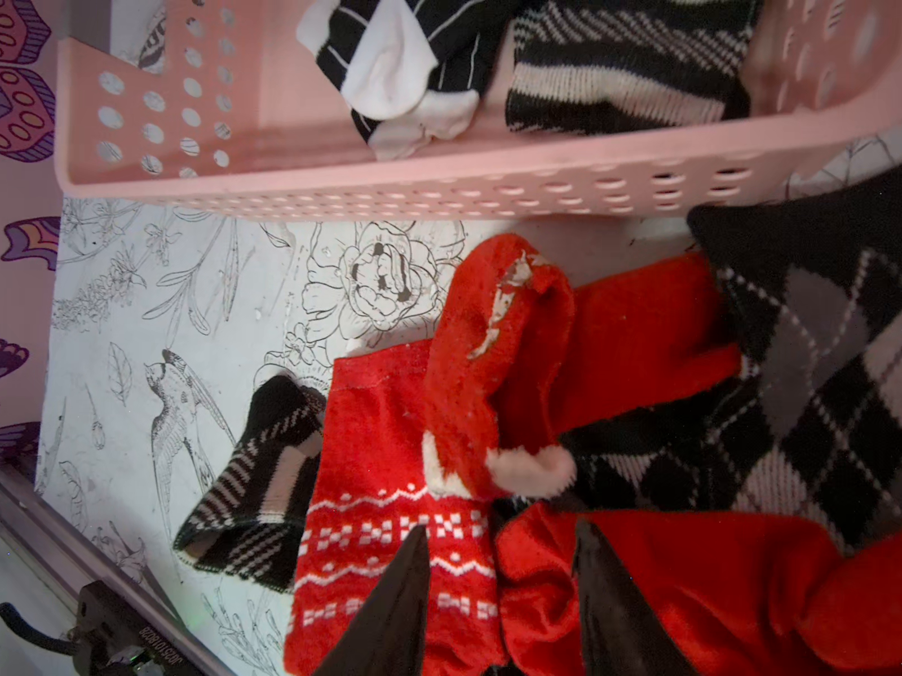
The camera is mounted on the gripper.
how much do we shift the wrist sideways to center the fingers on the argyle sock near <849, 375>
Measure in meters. 0.100 m right
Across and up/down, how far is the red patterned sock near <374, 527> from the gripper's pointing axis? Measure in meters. 0.052 m left / 0.047 m down
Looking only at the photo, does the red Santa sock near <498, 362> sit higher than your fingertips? Yes
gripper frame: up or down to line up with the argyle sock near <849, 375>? Up
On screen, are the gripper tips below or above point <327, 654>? Above
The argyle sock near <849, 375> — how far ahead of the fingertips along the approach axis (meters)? Approximately 0.031 m
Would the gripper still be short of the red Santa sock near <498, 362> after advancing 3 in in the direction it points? No
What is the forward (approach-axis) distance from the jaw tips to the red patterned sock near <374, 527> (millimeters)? Approximately 42 mm
